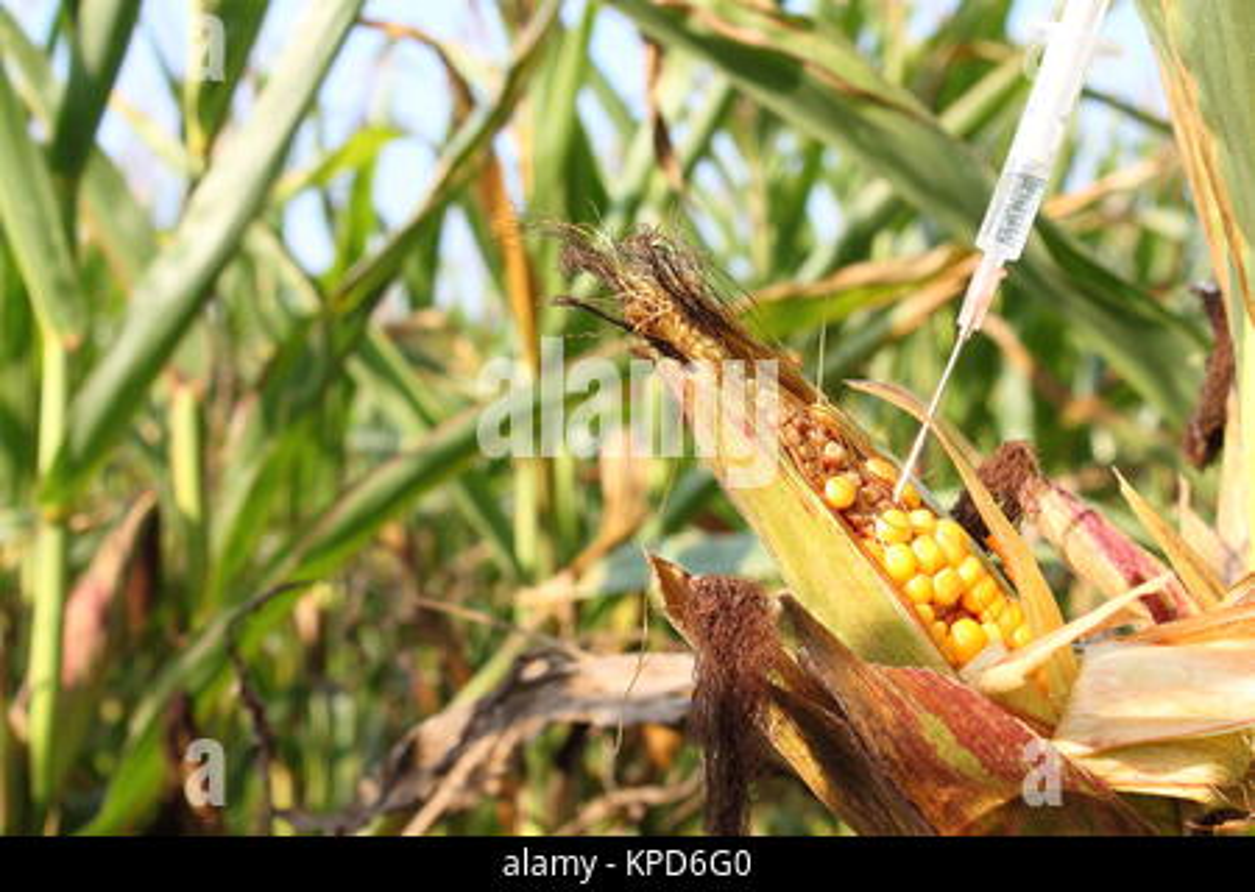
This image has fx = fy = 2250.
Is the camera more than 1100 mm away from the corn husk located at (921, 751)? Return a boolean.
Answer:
false
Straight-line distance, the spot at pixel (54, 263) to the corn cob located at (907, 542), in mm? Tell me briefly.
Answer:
340 mm or so.
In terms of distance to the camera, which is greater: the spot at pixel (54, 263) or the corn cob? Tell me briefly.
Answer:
The spot at pixel (54, 263) sits farther back.
